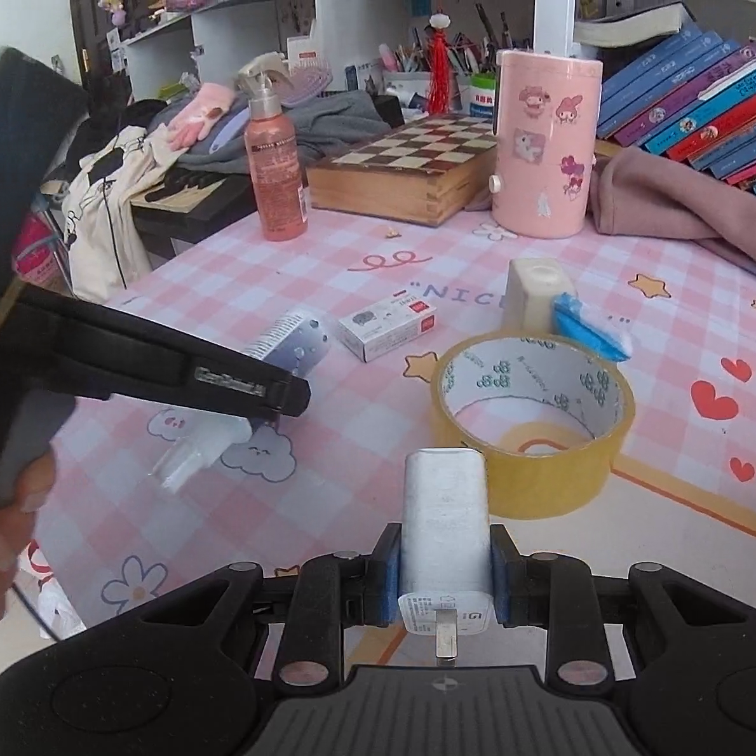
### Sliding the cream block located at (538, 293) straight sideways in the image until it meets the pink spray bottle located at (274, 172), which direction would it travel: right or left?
left

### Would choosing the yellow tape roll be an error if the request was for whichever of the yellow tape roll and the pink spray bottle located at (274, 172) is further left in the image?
yes

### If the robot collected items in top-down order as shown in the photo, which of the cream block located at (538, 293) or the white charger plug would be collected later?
the white charger plug

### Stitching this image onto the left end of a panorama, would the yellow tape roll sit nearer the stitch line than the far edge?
yes

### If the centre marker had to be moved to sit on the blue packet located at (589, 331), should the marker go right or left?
right

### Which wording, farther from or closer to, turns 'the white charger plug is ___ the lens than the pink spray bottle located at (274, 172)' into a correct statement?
closer to

